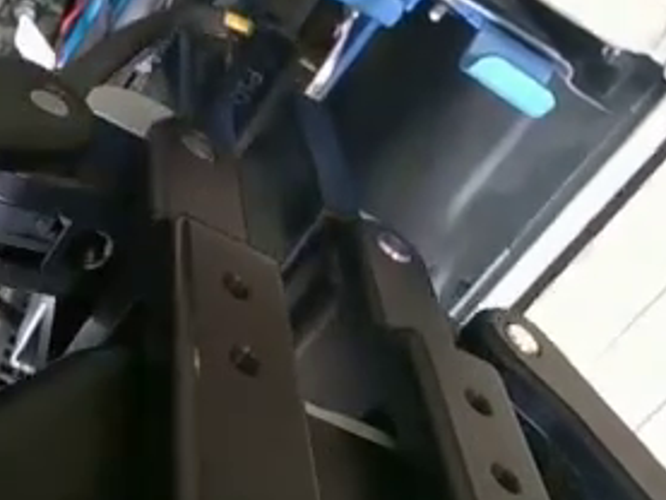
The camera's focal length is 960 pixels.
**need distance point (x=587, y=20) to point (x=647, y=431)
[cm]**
31.7 centimetres

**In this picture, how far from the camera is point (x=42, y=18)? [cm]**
26.7 centimetres

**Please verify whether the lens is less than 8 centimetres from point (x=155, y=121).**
no

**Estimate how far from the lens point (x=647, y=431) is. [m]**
0.433 metres

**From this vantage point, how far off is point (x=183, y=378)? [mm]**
79 millimetres

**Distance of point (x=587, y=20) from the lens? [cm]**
15.1 centimetres

